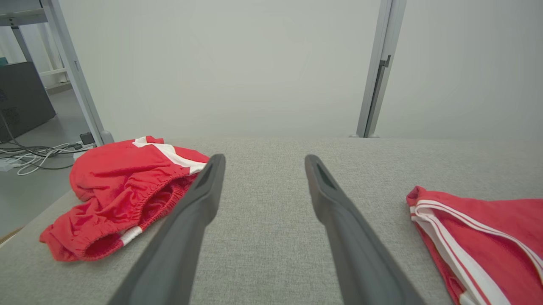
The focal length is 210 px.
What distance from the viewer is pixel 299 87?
0.669 metres

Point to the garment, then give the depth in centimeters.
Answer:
(488,237), 18.2 centimeters

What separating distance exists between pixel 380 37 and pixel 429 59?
0.168 m

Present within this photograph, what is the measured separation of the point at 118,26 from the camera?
615 millimetres

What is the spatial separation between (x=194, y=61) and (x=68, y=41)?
440mm

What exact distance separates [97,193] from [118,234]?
70 mm

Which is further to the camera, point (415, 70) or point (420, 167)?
point (415, 70)

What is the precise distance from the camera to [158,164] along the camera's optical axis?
29.0cm

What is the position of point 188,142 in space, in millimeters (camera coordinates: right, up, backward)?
(-175, 13, -439)

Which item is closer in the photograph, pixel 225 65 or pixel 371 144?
pixel 371 144

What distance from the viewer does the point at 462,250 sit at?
0.578 feet

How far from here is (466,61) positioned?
1.937ft

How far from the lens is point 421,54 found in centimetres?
59.4

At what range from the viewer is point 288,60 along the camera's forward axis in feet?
2.072

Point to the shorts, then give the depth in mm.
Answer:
[123,190], 262 mm

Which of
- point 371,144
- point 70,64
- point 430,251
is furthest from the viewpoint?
point 70,64

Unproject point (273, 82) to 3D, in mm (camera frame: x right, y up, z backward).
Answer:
(7, 213, -667)

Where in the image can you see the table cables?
[29,154]

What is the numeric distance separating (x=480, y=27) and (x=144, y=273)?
0.878m

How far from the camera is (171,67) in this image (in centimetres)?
66.9
